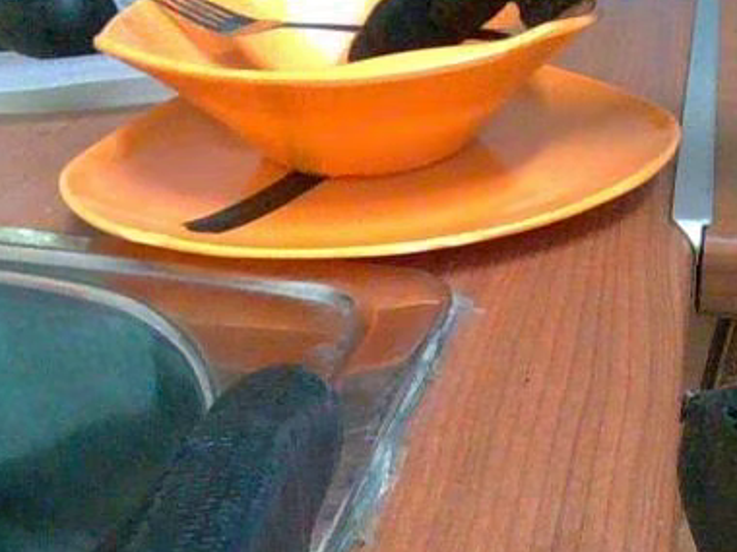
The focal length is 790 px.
distance camera the surface at (697, 78)
[cm] 39.6 cm
what is distance of the surface at (272, 173) to the camera
[cm] 31.9 cm
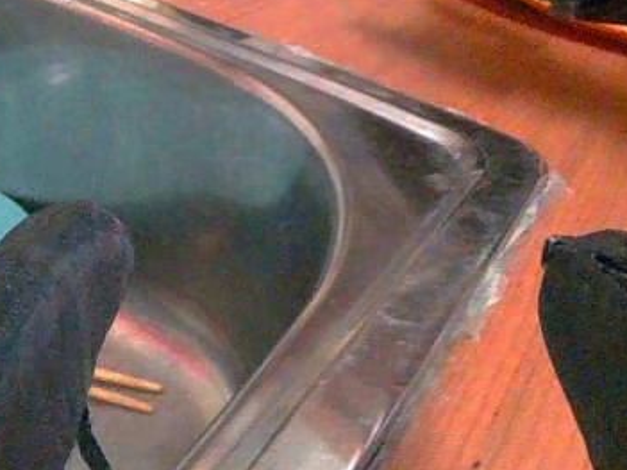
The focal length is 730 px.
distance camera the surface at (93, 260)
[cm] 8.9 cm
what is distance of the surface at (61, 38) to the camera
[cm] 32.1 cm
